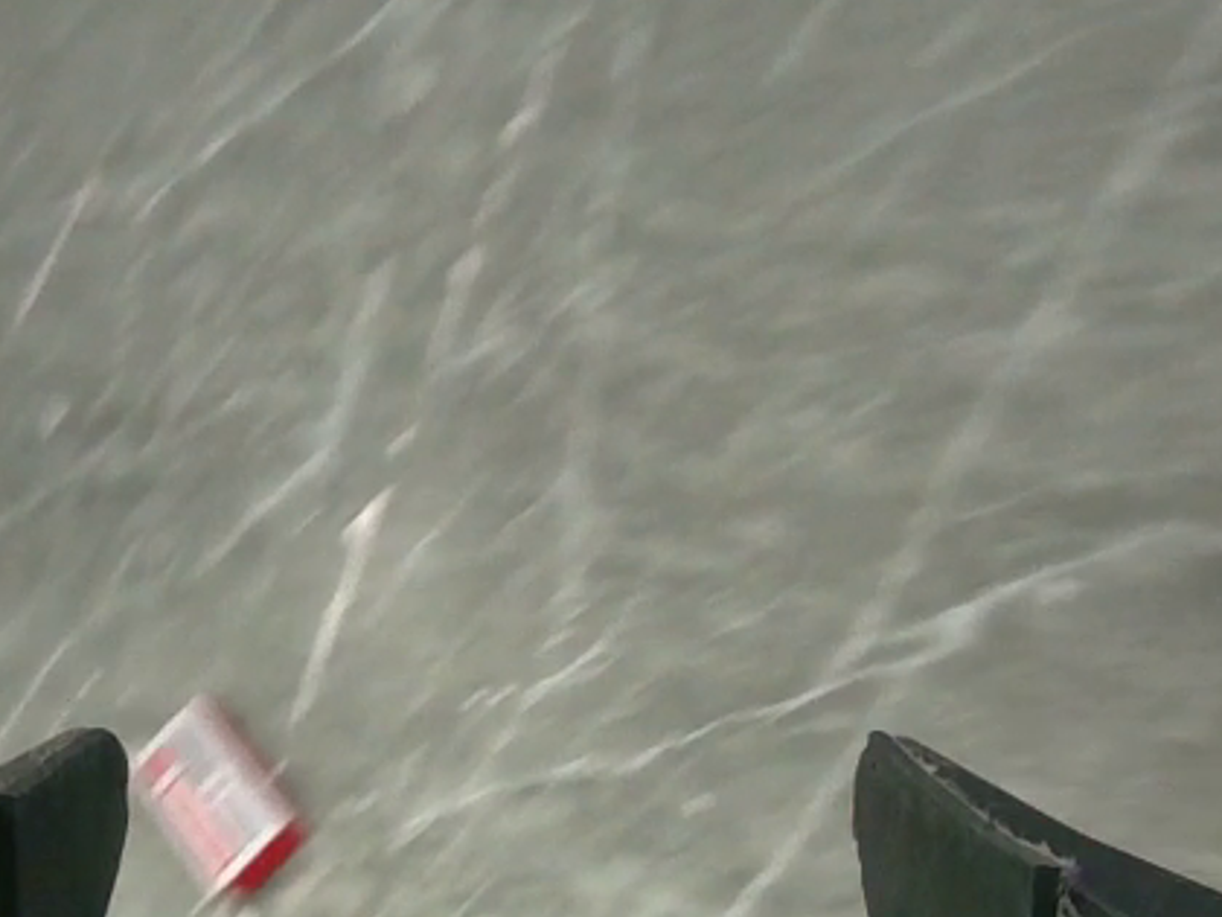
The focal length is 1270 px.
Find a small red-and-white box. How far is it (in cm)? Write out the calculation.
Location: (216, 799)
Opposite edges: (166, 725), (268, 877)
Apparent size = sqrt((268 - 166)^2 + (877 - 725)^2) = 183 px
Real size ≈ 7.4 cm
Depth = focal length * real size / apparent size = 1270 * 7.4 / 183 = 51.4 cm
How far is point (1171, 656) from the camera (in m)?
0.409
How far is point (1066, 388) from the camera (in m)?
0.448
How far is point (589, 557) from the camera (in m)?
0.482
